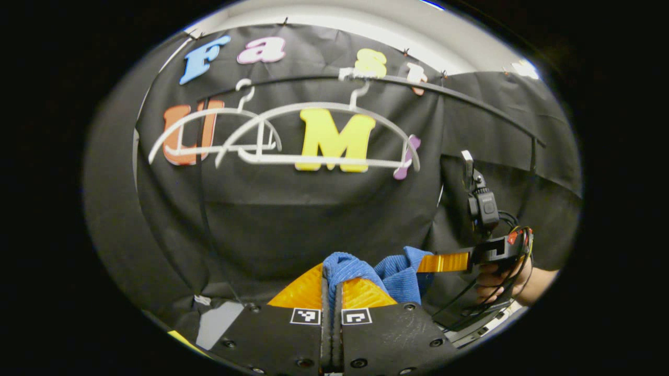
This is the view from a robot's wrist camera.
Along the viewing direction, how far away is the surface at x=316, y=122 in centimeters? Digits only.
59.7

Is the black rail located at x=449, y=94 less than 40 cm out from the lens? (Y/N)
Y

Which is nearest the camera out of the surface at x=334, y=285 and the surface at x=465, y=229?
surface at x=334, y=285

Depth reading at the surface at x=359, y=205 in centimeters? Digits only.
80.2

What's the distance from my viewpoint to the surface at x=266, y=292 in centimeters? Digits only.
80.2

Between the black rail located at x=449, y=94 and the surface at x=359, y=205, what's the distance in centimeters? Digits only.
67.7

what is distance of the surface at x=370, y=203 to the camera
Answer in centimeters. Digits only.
82.2

